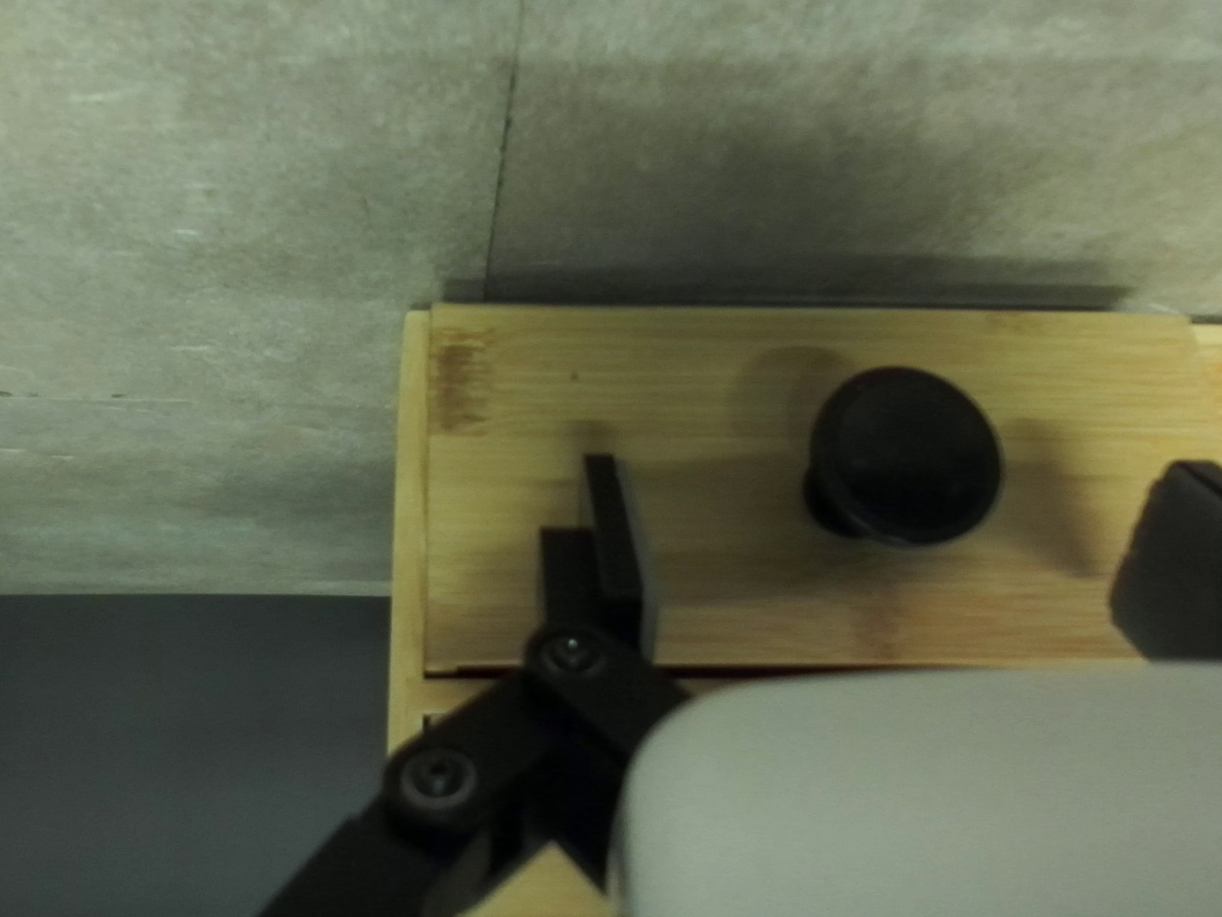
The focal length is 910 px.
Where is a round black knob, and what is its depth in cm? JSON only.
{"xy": [907, 455], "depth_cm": 16.1}
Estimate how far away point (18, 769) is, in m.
0.52
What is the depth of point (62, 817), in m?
0.52
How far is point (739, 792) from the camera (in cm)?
7.1
